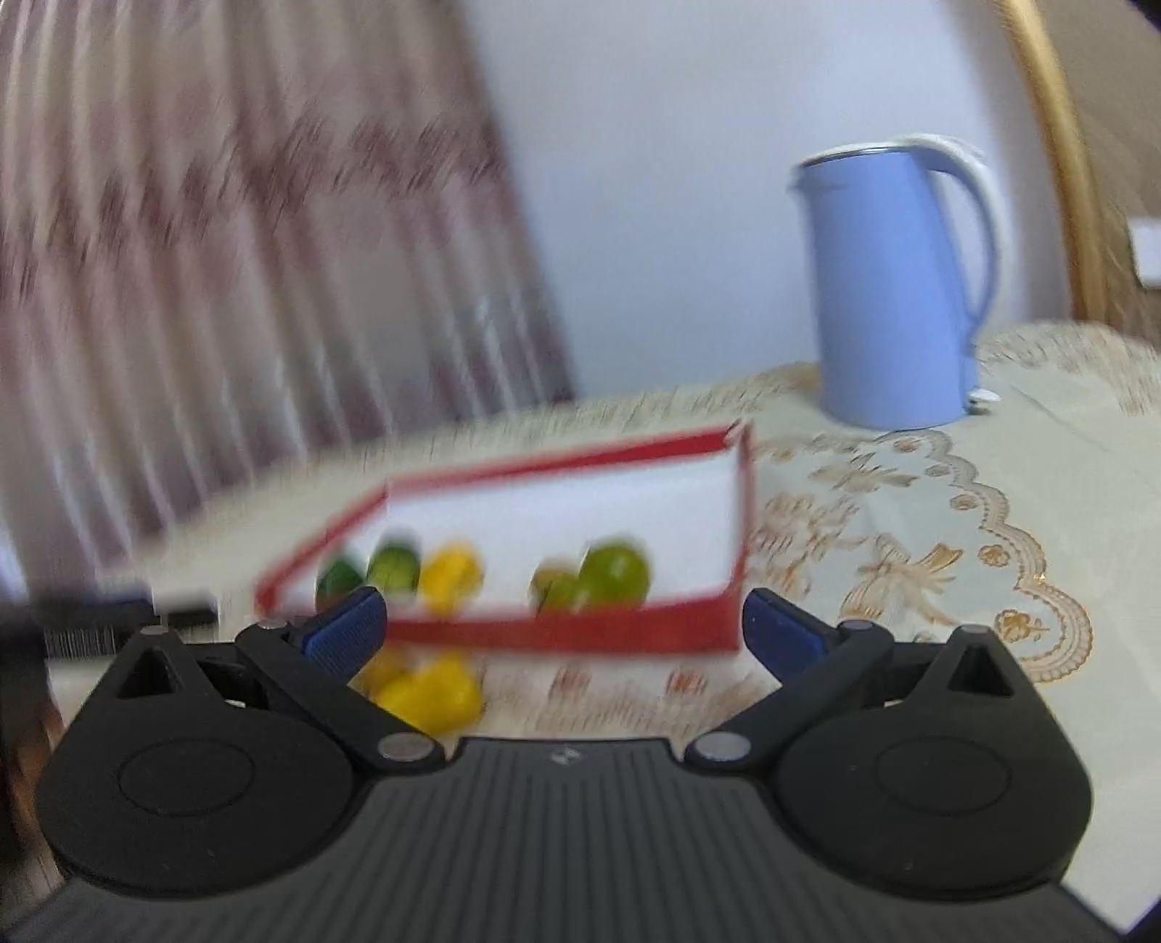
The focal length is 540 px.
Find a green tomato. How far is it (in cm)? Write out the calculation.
Pixel: (614, 568)
Edge pixels: (579, 572), (650, 572)
Size in pixels = 650 − 579 = 71 px
True size ≈ 3.5 cm
Depth = focal length × true size ÷ size in pixels = 540 × 3.5 ÷ 71 = 26.6 cm
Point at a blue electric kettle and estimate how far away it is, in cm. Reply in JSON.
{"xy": [897, 322], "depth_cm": 35.4}
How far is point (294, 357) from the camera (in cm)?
103.1
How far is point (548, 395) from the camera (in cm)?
151.6
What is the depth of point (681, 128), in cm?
98.1
